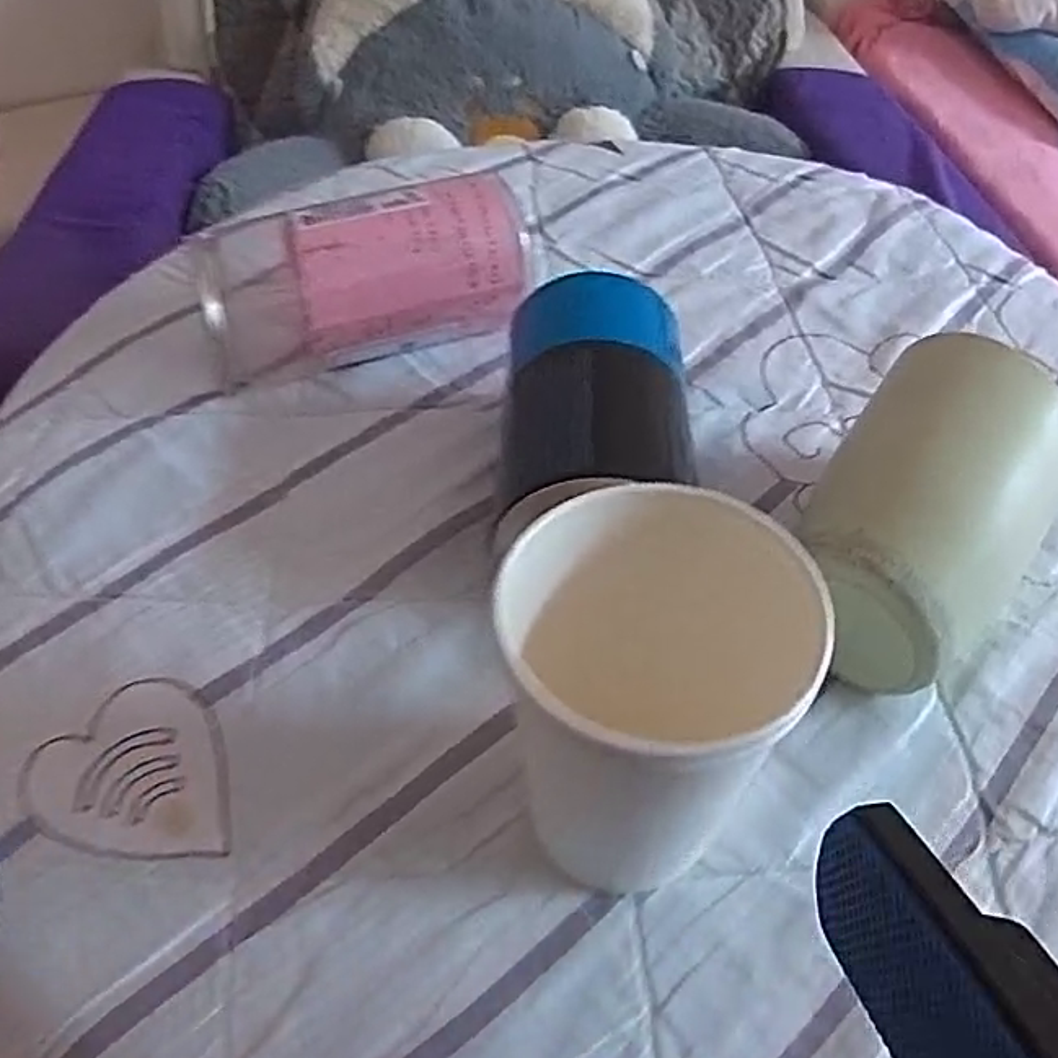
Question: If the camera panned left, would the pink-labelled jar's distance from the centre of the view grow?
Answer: No.

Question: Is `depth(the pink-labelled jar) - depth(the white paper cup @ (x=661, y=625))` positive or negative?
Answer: Positive.

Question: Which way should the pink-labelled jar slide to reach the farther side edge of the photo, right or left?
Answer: Right.

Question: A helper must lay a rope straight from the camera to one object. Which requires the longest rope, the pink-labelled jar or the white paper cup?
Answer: The pink-labelled jar.

